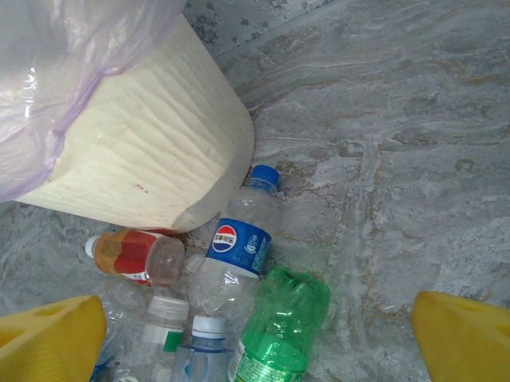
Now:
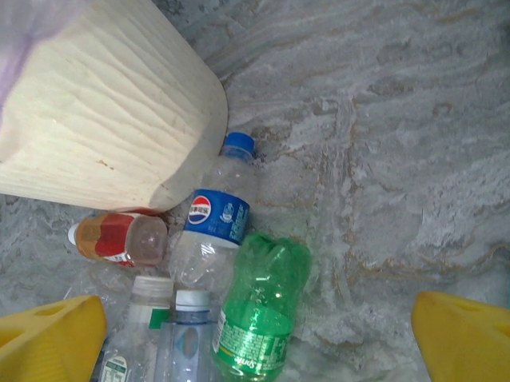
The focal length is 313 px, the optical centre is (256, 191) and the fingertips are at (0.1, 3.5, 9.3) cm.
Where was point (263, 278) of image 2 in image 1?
[284, 313]
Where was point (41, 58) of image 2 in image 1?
[106, 92]
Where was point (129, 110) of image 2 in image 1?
[171, 140]
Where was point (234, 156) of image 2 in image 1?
[260, 188]
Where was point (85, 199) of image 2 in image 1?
[113, 217]
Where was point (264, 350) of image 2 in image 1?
out of view
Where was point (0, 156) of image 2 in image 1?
[51, 176]
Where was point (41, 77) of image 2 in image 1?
[102, 108]
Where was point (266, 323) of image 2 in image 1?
[284, 358]
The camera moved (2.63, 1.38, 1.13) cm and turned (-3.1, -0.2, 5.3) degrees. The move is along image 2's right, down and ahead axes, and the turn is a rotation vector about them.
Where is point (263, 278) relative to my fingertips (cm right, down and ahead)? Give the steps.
Match in image 1: (284, 313)
Lens distortion: small
Without the rotation = (284, 313) rotated by (3.1, 0.2, -5.3) degrees = (295, 291)
Disparity in x = 295 − 263 = 32 px
Pixels from centre = 295 − 256 = 39 px
Depth = (focal length × move right − pixels from centre × move ahead) ÷ disparity = (313 × 2.63 − 39 × 1.13) ÷ 32 = (823.19 − 44.07) ÷ 32 = 779.12 ÷ 32 = 24.3 cm
Right of the camera = (x − centre x) × depth ÷ focal length = (263 − 256) × 24.3 ÷ 313 = 0.5 cm
Down from the camera = (y − centre y) × depth ÷ focal length = (278 − 191) × 24.3 ÷ 313 = 6.8 cm
Offset = (right, down, depth) − fingertips = (0.5, 6.8, 24.3) − (0.1, 3.5, 9.3) = (0.4, 3.3, 15.0) cm
Would closing now pinch that exact spot? no
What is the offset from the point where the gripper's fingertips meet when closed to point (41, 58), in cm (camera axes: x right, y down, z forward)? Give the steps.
Match in image 1: (106, 92)
Lens distortion: small
Without the rotation = (106, 92) rotated by (3.1, 0.2, -5.3) degrees = (95, 88)
Disparity in x = 95 − 41 = 54 px
Pixels from centre = 95 − 256 = -161 px
Depth = (focal length × move right − pixels from centre × move ahead) ÷ disparity = (313 × 2.63 − (-161) × 1.13) ÷ 54 = (823.19 − (-181.93)) ÷ 54 = 1005.12 ÷ 54 = 18.6 cm
Right of the camera = (x − centre x) × depth ÷ focal length = (41 − 256) × 18.6 ÷ 313 = -12.8 cm
Down from the camera = (y − centre y) × depth ÷ focal length = (58 − 191) × 18.6 ÷ 313 = -7.9 cm
Offset = (right, down, depth) − fingertips = (-12.8, -7.9, 18.6) − (0.1, 3.5, 9.3) = (-12.9, -11.4, 9.3) cm
Would closing now pinch that exact spot? no
